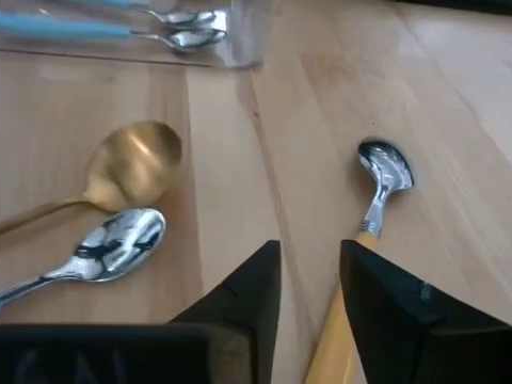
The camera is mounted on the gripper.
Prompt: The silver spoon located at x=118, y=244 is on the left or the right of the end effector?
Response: Left.

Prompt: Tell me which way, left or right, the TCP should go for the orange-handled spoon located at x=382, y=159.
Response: Right.

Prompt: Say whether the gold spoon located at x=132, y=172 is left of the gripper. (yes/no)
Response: Yes.

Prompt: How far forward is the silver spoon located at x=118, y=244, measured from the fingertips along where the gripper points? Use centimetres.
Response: 3.9 centimetres.

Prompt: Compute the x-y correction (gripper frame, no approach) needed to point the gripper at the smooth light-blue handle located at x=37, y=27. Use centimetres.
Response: Left 17.0 centimetres, up 7.9 centimetres.

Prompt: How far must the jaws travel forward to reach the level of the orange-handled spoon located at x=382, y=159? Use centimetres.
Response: 11.7 centimetres.

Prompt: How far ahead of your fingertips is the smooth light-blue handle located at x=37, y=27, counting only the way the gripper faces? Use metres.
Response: 0.156 metres.

